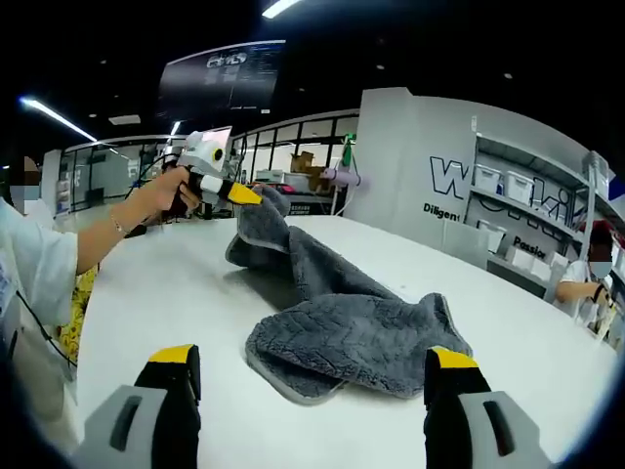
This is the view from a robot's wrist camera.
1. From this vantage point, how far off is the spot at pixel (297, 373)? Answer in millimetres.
Its depth is about 189 millimetres.
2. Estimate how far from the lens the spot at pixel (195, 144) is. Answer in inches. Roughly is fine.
11 inches.
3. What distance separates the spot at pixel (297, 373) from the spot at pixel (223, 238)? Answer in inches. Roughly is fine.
Roughly 19 inches in a straight line.
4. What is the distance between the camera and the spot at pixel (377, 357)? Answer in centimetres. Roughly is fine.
It's roughly 20 centimetres from the lens.
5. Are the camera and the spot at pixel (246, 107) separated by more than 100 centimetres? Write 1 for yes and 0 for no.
0
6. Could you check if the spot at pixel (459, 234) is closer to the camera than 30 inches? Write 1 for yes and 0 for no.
0
